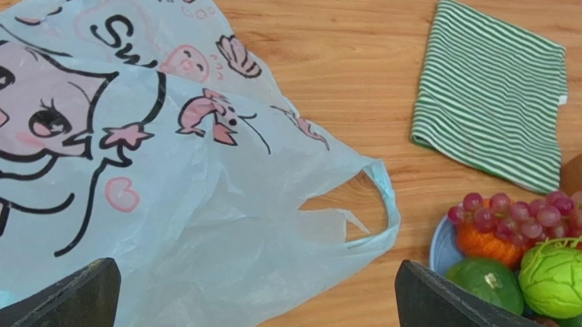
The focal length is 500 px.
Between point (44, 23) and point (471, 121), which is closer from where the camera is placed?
point (44, 23)

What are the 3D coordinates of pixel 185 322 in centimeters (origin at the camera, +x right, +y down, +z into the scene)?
(-9.1, 13.6, 41.1)

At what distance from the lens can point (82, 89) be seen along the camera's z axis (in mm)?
310

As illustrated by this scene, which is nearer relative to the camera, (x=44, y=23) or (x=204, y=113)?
(x=204, y=113)

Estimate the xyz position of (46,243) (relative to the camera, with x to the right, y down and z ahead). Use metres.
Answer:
(-0.144, 0.047, 0.279)

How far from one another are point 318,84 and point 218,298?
29.9cm

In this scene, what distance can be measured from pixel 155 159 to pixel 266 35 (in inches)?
14.61

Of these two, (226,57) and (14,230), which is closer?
(14,230)

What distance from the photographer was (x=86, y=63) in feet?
1.06

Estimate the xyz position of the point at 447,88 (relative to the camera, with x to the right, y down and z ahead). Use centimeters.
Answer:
(19.9, -9.4, 66.1)

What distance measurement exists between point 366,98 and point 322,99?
59 mm

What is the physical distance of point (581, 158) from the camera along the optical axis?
60.3cm

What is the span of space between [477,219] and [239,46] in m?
0.28

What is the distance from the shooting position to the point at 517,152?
2.047 ft

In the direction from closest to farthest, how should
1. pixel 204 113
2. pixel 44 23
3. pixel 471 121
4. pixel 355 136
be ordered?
1. pixel 204 113
2. pixel 44 23
3. pixel 355 136
4. pixel 471 121

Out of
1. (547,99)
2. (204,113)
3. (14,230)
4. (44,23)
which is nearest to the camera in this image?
(14,230)

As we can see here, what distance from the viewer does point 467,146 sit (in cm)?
61.4

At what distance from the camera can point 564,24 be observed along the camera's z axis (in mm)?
837

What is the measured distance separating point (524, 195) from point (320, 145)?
31.7 centimetres

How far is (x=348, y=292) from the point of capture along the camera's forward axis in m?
0.47

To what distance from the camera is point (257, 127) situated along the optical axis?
15.31 inches

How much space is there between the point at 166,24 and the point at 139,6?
26mm

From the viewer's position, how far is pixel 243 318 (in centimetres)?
42.7
